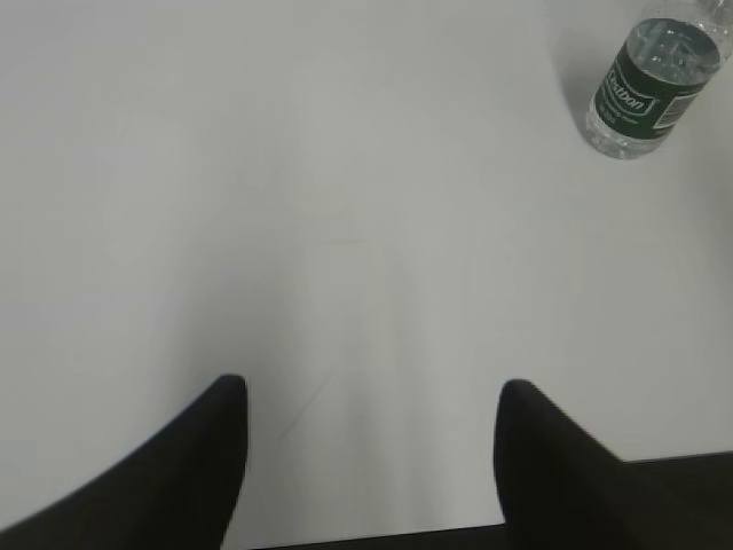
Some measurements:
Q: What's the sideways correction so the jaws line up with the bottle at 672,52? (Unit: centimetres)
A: It's 19.0 cm right.
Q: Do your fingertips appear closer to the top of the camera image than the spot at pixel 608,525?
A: Yes.
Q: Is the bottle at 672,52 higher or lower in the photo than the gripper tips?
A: In the photo, the bottle at 672,52 appears higher than the gripper tips.
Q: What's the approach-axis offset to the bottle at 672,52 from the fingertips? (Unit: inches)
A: I'd say 11.2 in.
